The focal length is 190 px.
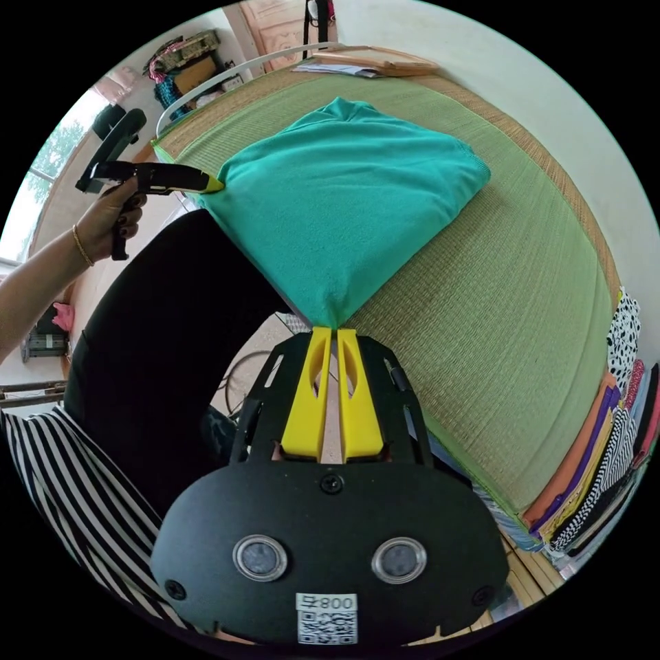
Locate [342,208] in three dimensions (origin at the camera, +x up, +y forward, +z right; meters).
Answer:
(0.160, 0.217, 0.012)

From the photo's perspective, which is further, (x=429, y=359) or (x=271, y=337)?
(x=271, y=337)

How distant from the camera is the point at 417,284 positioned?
0.769 ft

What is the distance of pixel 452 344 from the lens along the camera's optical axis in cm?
22.8

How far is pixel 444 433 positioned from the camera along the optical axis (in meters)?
0.218

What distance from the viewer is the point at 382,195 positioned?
0.215 metres

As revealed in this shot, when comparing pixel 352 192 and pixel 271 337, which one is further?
pixel 271 337

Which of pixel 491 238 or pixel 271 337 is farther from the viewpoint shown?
pixel 271 337

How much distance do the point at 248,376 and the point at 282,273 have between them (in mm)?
834

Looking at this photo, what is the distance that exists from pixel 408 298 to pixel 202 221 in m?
0.331

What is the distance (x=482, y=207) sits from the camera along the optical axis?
235 mm

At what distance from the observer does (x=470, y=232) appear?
0.234 metres

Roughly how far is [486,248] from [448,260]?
86mm

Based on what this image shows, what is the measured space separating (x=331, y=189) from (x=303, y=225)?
0.069 metres

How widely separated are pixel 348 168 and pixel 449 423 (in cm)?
38.5

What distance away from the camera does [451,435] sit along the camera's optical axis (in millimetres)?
218

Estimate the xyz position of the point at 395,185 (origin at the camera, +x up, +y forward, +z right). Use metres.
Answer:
(0.207, 0.216, 0.088)

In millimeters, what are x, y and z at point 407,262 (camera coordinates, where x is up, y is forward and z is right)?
(95, 236, 99)

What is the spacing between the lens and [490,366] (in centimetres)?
22.4

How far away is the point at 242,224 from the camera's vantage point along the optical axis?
0.761 ft

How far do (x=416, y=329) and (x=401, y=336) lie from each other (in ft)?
0.076
